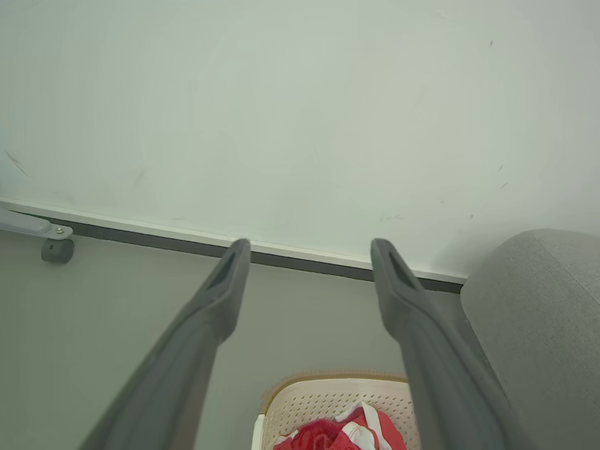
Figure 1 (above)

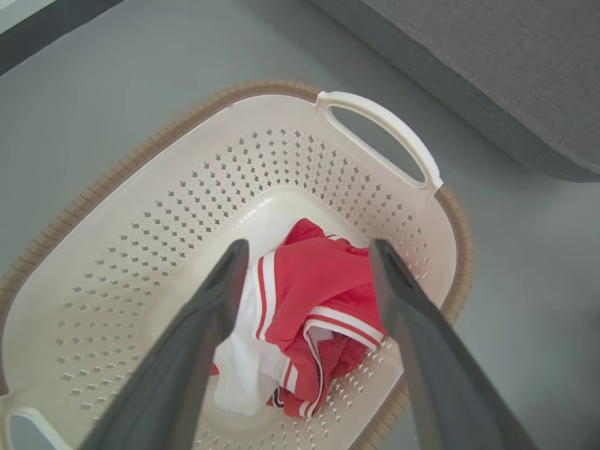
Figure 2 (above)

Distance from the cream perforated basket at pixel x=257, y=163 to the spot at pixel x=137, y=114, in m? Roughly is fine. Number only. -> 0.20
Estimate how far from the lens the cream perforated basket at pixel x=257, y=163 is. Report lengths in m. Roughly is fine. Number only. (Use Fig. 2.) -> 0.32
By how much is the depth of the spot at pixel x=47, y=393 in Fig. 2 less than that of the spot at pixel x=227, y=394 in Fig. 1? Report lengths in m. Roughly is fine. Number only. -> 0.34
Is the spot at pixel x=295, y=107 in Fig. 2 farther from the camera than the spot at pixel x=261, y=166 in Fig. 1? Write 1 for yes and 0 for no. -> 0
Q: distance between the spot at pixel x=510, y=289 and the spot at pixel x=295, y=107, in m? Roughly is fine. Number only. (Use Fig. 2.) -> 0.34
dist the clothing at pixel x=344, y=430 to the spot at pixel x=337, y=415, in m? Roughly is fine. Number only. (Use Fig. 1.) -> 0.07
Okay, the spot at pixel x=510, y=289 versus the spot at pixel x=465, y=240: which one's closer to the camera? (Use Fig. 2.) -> spot at pixel x=465, y=240
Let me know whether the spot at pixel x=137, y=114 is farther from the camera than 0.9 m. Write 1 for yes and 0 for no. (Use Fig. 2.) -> 0
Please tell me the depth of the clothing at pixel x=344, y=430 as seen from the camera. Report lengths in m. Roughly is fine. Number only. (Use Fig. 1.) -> 0.42
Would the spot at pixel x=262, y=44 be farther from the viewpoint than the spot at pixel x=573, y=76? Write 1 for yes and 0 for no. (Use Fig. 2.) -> 1
